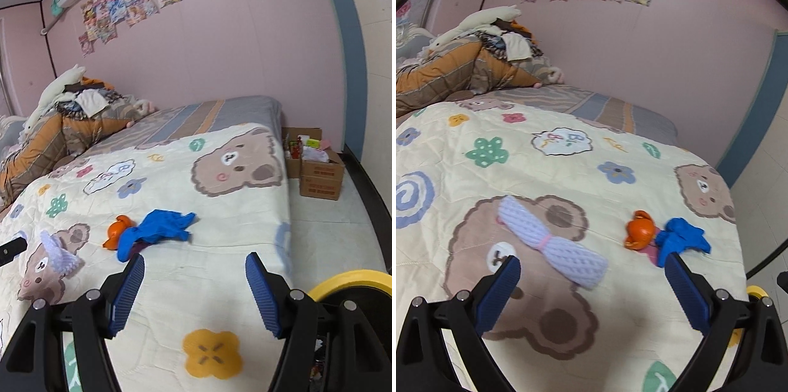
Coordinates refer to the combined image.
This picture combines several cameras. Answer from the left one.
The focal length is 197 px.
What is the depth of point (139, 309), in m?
0.214
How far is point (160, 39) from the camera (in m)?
1.201
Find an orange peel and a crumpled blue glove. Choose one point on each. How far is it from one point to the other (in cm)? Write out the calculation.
Orange peel: pixel (115, 234), depth ~ 30.8 cm
Crumpled blue glove: pixel (155, 229), depth ~ 27.5 cm
Difference in the image plane ~ 7.8 cm
Depth difference = 30.8 - 27.5 = 3.3 cm
Total distance = sqrt(difference in the image plane**2 + depth difference**2) = sqrt(7.8**2 + 3.3**2) = 8.5 cm
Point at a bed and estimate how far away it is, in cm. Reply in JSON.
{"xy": [227, 221], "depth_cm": 29.3}
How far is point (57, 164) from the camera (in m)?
1.048
